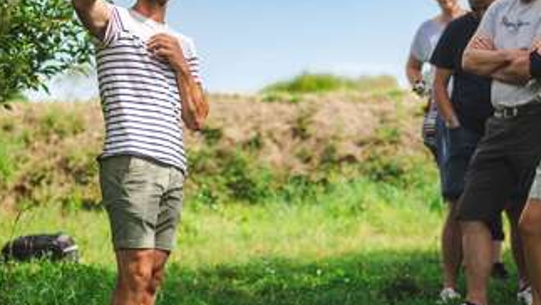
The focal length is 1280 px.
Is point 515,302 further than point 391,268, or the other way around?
point 391,268

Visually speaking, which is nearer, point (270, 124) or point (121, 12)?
point (121, 12)

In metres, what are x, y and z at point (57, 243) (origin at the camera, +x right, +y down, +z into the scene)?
(-1.96, 0.84, 12.02)

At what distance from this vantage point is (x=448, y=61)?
8.79 metres

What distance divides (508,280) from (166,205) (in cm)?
452

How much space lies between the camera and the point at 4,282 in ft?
26.2

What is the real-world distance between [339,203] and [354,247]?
3.52 metres

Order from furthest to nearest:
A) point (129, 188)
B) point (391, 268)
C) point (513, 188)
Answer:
point (391, 268) → point (513, 188) → point (129, 188)

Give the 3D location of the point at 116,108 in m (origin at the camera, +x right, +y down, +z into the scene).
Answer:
(-0.73, -0.21, 6.17)

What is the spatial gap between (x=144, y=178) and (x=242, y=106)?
532 inches

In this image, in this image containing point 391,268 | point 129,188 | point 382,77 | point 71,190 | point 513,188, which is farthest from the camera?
point 382,77

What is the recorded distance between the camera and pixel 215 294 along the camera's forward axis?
980cm

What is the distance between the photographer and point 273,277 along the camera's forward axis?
10685 mm

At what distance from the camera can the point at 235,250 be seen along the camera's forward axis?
13380mm

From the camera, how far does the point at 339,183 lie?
59.6ft

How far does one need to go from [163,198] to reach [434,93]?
3.06 meters

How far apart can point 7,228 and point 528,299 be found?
319 inches

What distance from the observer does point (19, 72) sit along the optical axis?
7.71 m

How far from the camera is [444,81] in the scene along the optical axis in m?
8.79

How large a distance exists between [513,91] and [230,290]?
10.4 feet

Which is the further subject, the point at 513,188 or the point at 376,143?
the point at 376,143

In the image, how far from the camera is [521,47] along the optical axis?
25.6ft

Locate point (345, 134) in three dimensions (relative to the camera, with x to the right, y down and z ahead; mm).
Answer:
(1121, -262, 19047)
